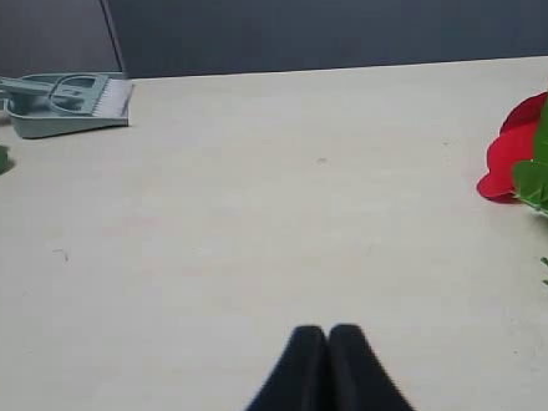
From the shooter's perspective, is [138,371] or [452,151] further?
[452,151]

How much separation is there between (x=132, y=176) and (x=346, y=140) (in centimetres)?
18.1

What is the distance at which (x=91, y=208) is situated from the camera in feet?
1.55

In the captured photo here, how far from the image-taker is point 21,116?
56.2cm

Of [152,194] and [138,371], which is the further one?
[152,194]

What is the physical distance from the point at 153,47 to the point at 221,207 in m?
0.47

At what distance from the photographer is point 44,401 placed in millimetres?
323

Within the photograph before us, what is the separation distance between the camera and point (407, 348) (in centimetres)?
32.6

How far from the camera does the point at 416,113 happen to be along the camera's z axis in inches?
22.00

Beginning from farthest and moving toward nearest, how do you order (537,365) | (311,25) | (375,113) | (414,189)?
(311,25) → (375,113) → (414,189) → (537,365)

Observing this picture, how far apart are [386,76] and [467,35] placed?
0.638 ft

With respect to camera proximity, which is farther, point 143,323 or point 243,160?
point 243,160

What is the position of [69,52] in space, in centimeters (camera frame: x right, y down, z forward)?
(-29.4, -22.0, 91.7)

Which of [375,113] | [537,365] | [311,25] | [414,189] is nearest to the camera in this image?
[537,365]

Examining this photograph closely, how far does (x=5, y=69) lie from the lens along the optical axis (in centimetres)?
93.5

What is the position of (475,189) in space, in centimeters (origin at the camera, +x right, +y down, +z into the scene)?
(14.9, -1.2, 44.6)

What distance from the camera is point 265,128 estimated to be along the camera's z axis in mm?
558

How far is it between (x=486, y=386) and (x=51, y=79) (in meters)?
0.52

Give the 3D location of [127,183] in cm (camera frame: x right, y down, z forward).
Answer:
(-11.5, -1.7, 49.7)

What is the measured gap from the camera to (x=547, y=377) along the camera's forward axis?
301 millimetres

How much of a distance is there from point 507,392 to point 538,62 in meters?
0.45

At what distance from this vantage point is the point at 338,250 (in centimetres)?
40.2

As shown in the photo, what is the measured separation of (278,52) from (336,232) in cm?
45.7
